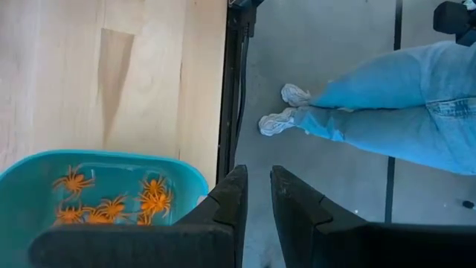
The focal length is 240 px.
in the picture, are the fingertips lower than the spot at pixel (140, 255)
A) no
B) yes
A
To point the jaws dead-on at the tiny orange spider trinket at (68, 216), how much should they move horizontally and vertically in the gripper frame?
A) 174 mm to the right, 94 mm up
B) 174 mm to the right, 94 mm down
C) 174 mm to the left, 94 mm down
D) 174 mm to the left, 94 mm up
C
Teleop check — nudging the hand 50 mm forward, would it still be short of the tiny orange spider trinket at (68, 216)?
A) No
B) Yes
B
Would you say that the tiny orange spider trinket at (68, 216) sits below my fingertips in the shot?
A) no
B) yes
B
